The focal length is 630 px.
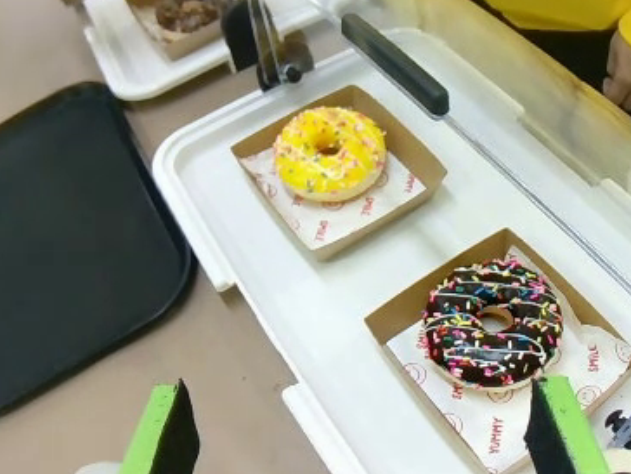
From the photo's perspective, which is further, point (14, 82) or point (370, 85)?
point (14, 82)

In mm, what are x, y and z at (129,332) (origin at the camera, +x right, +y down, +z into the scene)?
(-146, 74, 472)

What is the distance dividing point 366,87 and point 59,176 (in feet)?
1.051

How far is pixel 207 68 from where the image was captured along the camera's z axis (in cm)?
63.2

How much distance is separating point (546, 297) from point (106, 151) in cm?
44.1

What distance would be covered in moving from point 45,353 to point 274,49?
0.330m

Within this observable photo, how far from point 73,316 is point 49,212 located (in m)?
0.128

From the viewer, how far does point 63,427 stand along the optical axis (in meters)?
0.443

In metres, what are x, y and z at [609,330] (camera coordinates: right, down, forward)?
(0.197, 0.066, 0.390)

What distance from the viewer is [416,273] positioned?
1.526 ft

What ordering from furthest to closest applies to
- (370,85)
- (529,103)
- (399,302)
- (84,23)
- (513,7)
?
(84,23), (513,7), (370,85), (399,302), (529,103)

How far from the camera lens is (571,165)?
0.306 metres

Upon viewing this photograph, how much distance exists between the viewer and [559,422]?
0.382 feet

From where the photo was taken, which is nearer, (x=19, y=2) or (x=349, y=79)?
(x=349, y=79)

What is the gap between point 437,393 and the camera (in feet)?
1.304

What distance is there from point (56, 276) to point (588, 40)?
625 millimetres

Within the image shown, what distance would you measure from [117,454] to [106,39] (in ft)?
1.650

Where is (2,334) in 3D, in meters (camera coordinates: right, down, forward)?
(-0.277, 0.087, 0.503)

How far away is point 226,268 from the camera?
474mm

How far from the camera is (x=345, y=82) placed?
596 mm

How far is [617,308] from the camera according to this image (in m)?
0.410

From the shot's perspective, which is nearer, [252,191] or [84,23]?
[252,191]

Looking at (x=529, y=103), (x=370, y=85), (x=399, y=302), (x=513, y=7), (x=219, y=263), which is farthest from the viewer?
(x=513, y=7)
